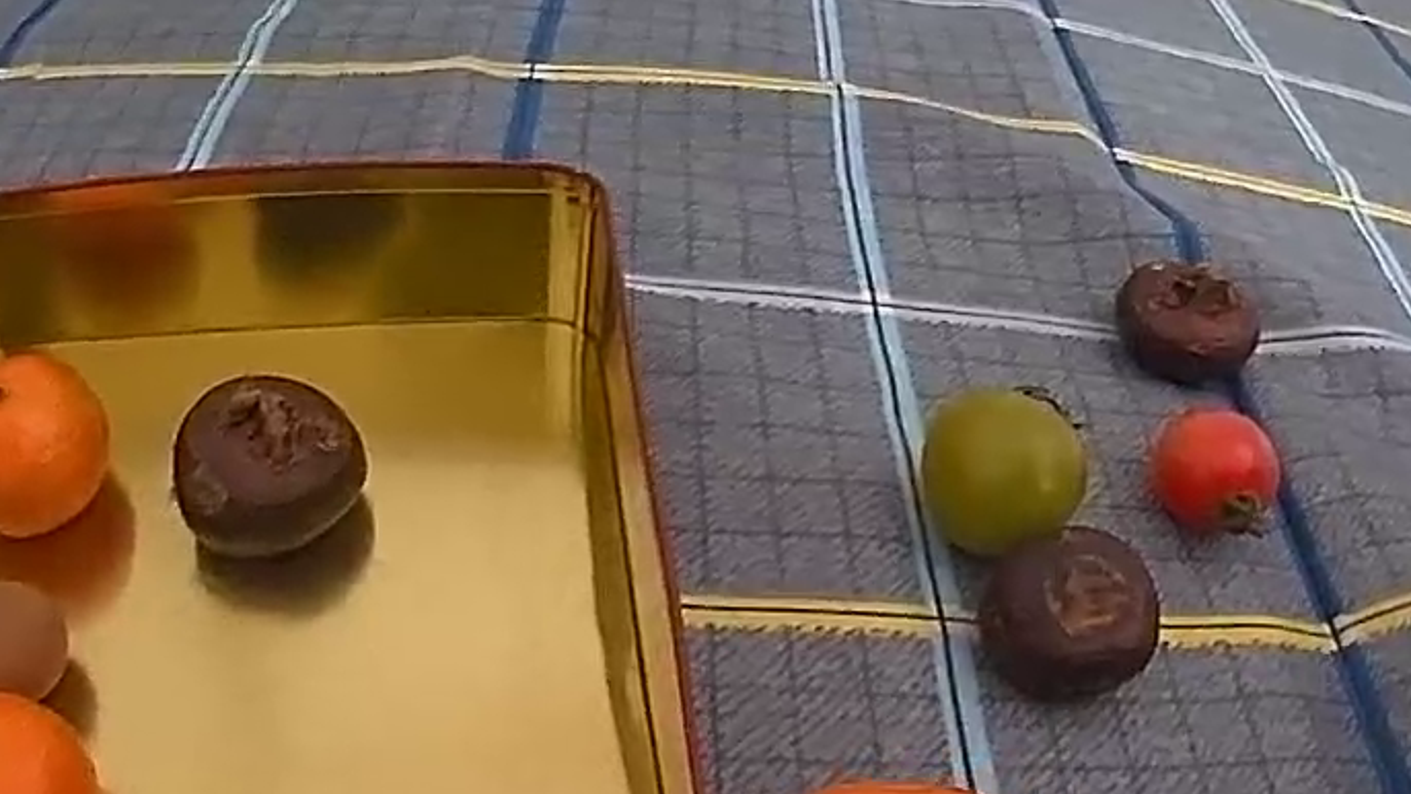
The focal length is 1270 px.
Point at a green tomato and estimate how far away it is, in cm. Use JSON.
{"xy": [1002, 463], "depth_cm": 27.4}
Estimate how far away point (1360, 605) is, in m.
0.304
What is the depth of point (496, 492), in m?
0.277
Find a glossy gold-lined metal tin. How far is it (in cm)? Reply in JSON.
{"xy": [385, 762], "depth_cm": 22.9}
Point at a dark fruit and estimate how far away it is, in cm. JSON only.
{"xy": [1072, 603], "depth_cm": 26.2}
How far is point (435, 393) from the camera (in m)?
0.291
